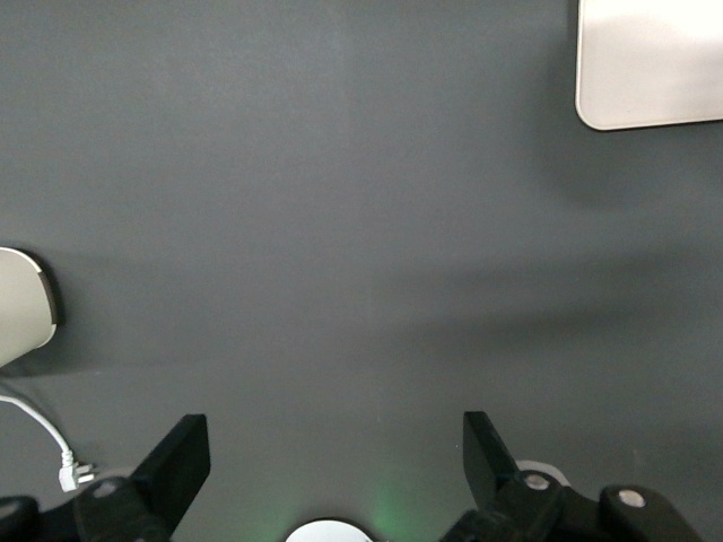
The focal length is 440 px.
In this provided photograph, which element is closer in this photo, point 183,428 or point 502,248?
point 183,428

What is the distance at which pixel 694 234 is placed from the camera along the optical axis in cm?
53.2

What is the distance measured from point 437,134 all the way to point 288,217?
0.663ft

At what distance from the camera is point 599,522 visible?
0.320 ft

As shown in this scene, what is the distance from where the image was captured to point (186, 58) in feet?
1.603

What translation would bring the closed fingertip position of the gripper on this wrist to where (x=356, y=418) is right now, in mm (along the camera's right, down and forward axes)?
(-2, 136, 445)

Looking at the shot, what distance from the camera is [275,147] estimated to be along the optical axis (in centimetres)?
51.3

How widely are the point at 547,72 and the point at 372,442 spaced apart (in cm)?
51.9

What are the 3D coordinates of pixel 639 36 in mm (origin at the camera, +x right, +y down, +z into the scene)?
(299, -261, 473)

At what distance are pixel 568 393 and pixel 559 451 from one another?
3.61 inches

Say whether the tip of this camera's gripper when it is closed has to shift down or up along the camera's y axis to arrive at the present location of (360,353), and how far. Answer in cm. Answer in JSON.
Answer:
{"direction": "down", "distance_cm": 4.2}

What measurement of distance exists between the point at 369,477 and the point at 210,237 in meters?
0.405

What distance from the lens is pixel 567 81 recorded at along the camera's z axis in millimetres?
489

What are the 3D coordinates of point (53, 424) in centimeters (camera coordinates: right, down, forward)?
(-44.5, 21.2, 62.1)

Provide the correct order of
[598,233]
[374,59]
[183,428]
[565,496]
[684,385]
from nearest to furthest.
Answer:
[565,496] < [183,428] < [374,59] < [598,233] < [684,385]

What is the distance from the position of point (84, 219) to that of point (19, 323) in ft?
0.459

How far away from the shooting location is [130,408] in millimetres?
612

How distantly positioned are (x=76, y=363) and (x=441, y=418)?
1.664 feet

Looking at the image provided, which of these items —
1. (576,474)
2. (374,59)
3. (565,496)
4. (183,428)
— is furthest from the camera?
(576,474)

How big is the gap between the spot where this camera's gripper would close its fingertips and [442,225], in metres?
0.405

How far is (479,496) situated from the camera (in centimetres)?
12.9

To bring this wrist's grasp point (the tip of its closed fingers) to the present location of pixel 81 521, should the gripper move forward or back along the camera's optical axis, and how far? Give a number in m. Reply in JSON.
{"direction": "back", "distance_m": 0.068}

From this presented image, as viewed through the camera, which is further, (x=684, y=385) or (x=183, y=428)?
(x=684, y=385)

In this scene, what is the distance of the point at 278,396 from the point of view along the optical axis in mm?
603

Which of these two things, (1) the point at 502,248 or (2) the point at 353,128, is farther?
(1) the point at 502,248

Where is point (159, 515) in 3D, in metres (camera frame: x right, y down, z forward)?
(-0.056, 0.065, 0.118)

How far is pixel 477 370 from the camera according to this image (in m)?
0.586
